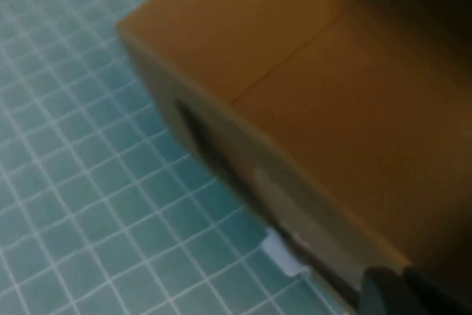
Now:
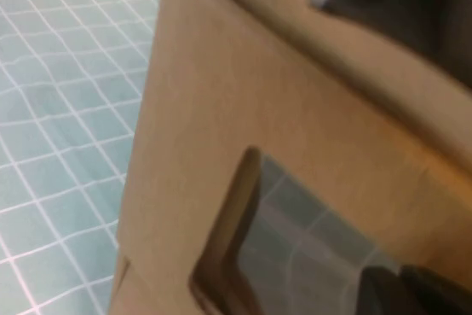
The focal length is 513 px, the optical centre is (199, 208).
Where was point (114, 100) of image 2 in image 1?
out of view
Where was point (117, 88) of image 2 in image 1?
out of view
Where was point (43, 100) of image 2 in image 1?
out of view
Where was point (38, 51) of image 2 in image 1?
out of view
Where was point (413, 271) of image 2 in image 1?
on the gripper
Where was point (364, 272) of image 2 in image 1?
on the gripper
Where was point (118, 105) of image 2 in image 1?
out of view
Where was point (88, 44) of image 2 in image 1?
out of view
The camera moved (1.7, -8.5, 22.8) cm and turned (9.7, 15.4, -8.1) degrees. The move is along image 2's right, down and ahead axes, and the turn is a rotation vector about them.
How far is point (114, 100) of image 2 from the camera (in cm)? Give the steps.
In image 1: out of view, so can't triangulate
Depth by eye ≈ 57.3 cm
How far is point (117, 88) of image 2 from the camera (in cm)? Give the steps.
In image 1: out of view, so can't triangulate
Depth by eye ≈ 59.0 cm
